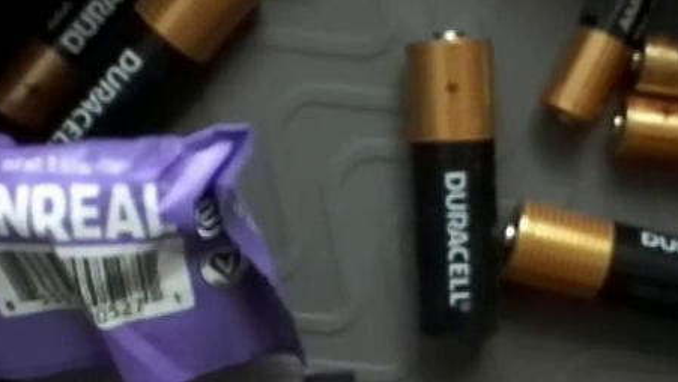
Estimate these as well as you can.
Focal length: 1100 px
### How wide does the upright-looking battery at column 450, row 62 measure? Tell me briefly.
I'd put it at 0.5 inches.

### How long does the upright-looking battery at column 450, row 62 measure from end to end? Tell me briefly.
I make the upright-looking battery at column 450, row 62 about 1.9 inches.

